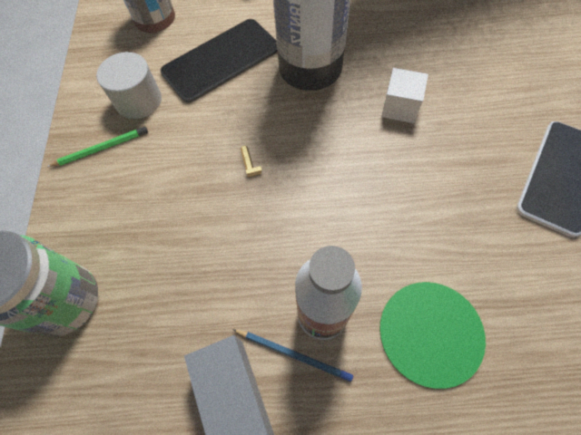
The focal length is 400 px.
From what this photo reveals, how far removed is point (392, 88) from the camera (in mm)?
472

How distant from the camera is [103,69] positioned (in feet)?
1.593

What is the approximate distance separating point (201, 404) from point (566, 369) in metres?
0.341

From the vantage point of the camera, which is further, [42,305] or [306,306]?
[42,305]

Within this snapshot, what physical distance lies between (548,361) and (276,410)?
0.871 feet

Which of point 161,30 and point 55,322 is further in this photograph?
point 161,30

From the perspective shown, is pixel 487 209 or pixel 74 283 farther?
pixel 487 209

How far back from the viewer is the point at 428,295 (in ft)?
1.335

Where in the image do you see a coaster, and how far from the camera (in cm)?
(432,335), 39.1 cm

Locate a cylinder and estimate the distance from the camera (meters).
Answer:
(129, 85), 0.473 meters

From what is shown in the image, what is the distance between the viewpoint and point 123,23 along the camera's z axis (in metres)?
0.595

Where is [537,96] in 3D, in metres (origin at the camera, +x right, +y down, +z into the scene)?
(0.319, -0.156, 0.511)

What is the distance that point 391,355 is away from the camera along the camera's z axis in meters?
0.385

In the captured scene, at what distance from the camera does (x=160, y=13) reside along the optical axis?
0.563 meters

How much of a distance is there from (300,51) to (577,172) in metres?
0.350

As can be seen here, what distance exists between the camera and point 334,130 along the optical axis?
0.501 m

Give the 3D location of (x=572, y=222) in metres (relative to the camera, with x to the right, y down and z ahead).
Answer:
(0.306, 0.005, 0.429)

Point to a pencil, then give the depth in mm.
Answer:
(100,147), 495 mm

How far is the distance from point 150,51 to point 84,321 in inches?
15.07

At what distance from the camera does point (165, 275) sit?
0.431m
